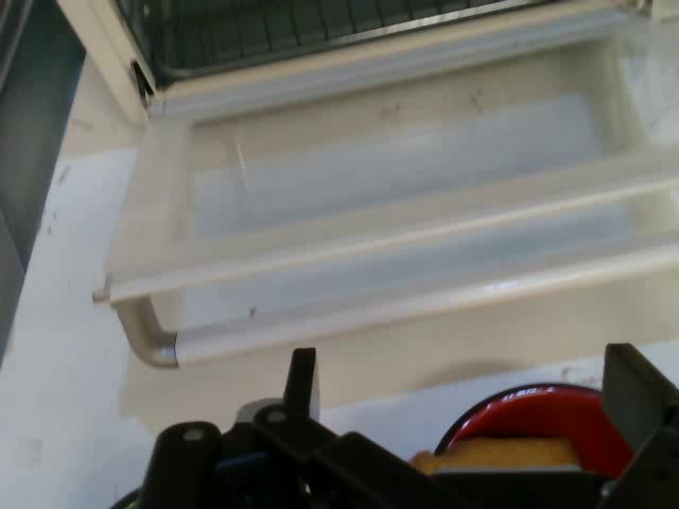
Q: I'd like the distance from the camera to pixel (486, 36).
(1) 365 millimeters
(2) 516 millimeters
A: (2) 516 millimeters
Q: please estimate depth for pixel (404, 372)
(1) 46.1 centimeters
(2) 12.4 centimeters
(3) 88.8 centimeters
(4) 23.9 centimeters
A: (1) 46.1 centimeters
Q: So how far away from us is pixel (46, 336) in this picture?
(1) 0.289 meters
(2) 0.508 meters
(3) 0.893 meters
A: (2) 0.508 meters
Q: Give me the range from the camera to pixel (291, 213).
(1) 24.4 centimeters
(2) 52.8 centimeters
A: (2) 52.8 centimeters
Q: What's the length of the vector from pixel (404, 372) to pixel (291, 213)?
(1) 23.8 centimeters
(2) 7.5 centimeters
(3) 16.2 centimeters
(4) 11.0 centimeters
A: (3) 16.2 centimeters
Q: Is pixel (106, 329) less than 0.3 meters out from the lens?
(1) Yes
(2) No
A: (2) No
